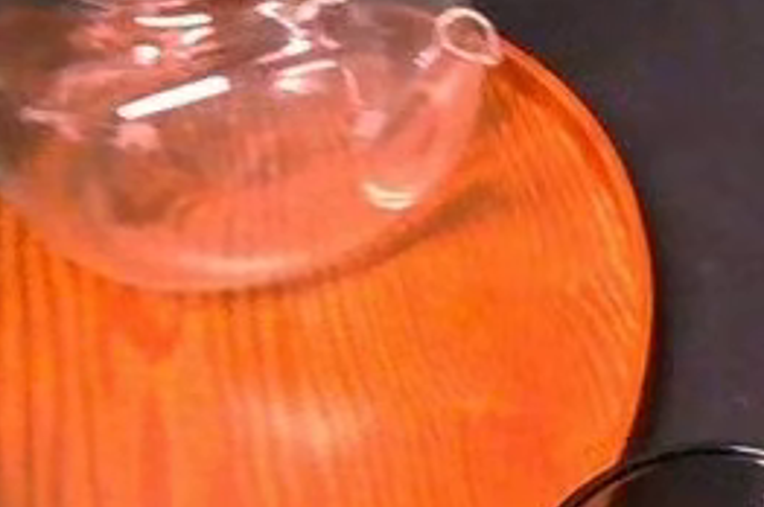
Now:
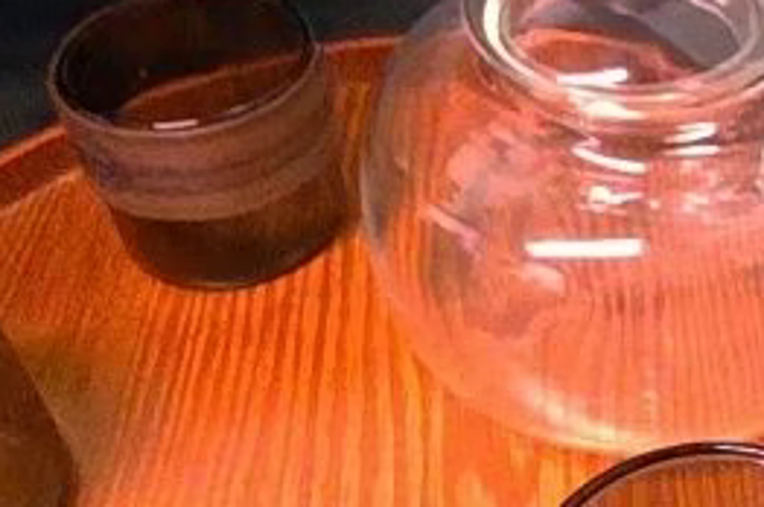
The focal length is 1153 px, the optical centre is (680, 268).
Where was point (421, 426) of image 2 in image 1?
[75, 313]
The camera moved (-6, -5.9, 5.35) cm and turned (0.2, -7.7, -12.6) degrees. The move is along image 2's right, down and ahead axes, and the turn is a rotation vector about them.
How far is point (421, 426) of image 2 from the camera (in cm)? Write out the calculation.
Same point in image 1: (75, 313)
Lens distortion: small
Corrected for the turn = (75, 313) rotated by (-0.2, 7.7, 12.6) degrees = (264, 205)
Shift in y = 205 - 426 = -221 px
Pixels from centre = 205 - 268 = -63 px
Depth = (focal length * move down - pixels from centre * move ahead) / shift = (1153 * (-5.9) - (-63) * 5.35) / (-221) = (-6802.7 - (-337.05)) / (-221) = -6465.65 / (-221) = 29.3 cm
